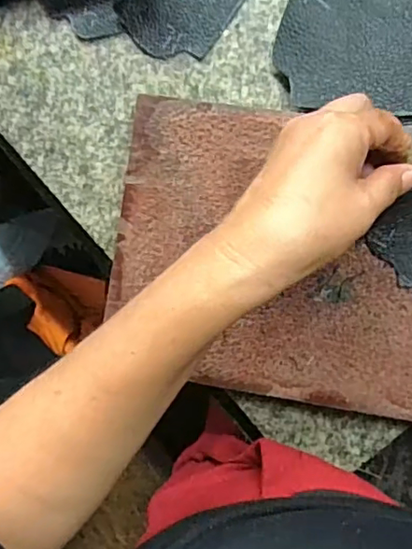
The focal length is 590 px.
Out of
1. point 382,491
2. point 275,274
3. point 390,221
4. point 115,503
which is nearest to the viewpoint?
point 275,274

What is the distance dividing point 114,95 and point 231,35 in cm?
8.9

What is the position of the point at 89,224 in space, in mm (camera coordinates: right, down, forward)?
(-81, -35, 412)

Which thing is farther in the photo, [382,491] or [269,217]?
[382,491]

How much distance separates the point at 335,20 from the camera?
0.37m

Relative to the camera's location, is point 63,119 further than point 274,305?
Yes

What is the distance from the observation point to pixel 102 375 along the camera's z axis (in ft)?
0.94

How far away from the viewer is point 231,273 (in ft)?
0.90

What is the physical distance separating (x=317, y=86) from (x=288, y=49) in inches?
1.20

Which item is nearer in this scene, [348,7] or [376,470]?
[348,7]

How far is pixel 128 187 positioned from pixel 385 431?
0.23m

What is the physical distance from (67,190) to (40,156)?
3.1 centimetres

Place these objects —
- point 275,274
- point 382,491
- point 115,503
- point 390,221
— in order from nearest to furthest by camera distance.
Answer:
point 275,274
point 390,221
point 382,491
point 115,503

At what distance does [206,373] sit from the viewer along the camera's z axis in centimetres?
38.2

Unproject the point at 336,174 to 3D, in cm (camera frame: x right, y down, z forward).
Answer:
(6.3, -4.8, 27.8)

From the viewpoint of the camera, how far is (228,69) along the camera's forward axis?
0.39 m

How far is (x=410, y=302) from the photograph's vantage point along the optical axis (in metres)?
0.36

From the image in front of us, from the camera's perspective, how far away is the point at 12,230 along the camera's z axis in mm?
634

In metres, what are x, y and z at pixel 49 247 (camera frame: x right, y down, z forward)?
(-0.174, -0.030, 0.665)

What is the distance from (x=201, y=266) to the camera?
0.925ft

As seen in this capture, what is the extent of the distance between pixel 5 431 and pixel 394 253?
0.24 m

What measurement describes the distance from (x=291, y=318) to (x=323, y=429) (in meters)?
0.08

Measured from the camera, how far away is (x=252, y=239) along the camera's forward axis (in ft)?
0.91
